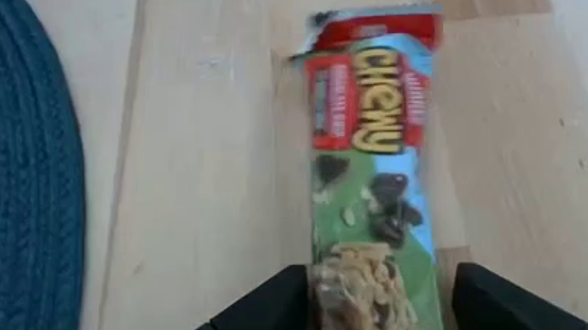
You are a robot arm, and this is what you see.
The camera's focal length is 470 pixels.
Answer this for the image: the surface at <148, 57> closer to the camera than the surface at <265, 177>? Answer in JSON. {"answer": false}
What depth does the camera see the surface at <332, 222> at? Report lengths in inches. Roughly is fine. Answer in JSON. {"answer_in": 4}
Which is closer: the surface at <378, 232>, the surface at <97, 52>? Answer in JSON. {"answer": "surface at <378, 232>"}
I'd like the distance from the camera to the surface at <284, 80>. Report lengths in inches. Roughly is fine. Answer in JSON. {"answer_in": 6}
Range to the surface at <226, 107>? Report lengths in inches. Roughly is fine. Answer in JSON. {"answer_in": 5}
